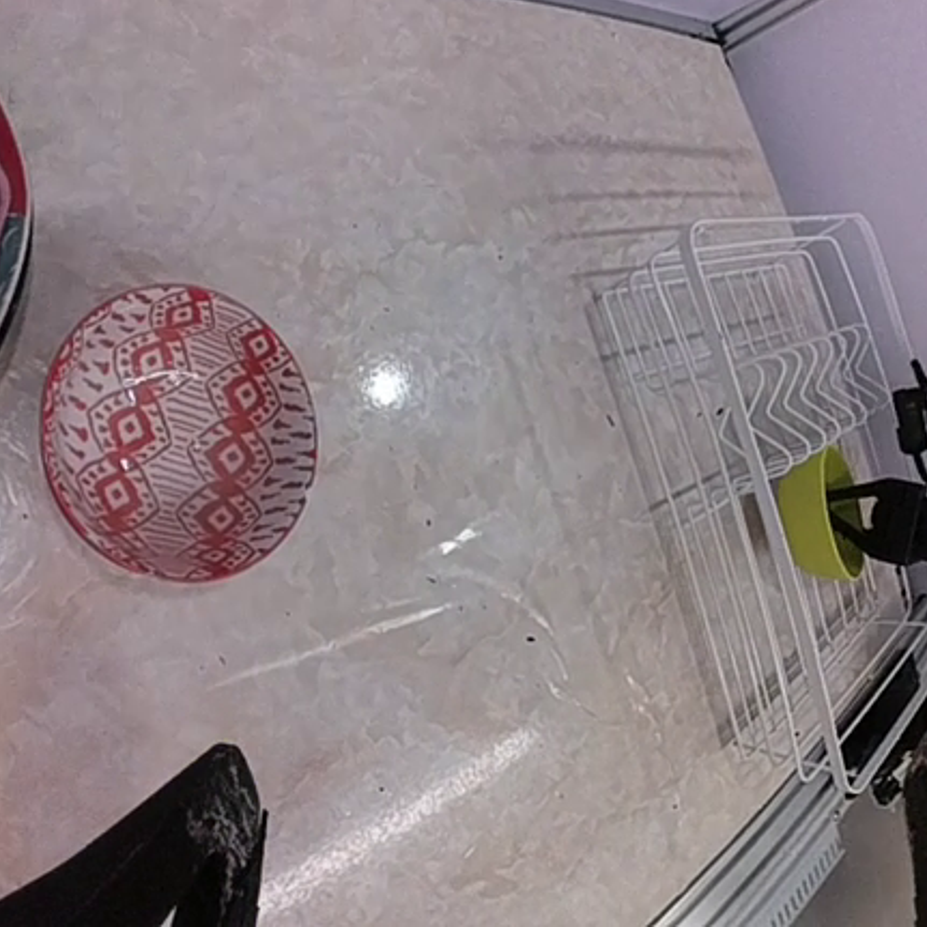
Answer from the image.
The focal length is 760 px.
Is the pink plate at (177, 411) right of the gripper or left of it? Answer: Should be left.
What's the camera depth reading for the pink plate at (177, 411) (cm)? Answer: Roughly 30.6 cm from the viewpoint.
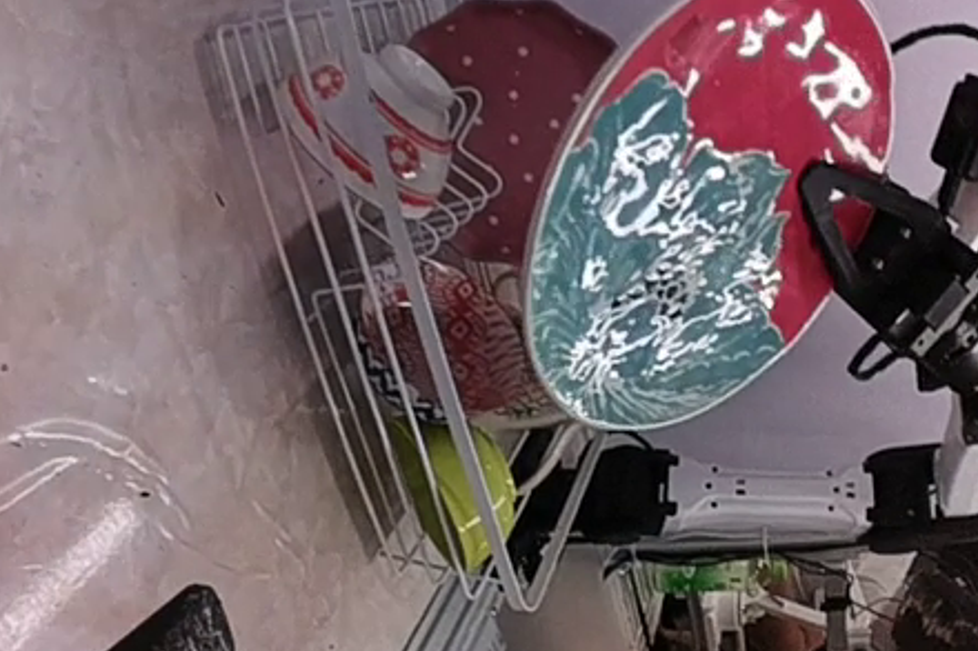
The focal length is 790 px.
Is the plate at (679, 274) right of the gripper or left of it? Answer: Should be right.
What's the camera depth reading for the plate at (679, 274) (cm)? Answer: Roughly 33.3 cm from the viewpoint.
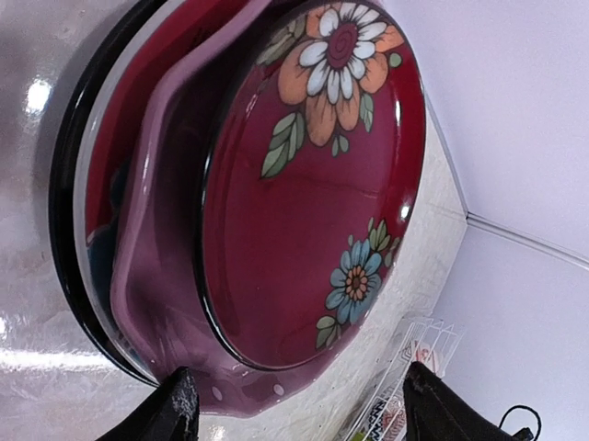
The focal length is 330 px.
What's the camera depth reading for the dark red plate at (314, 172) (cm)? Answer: Roughly 12.5 cm from the viewpoint.
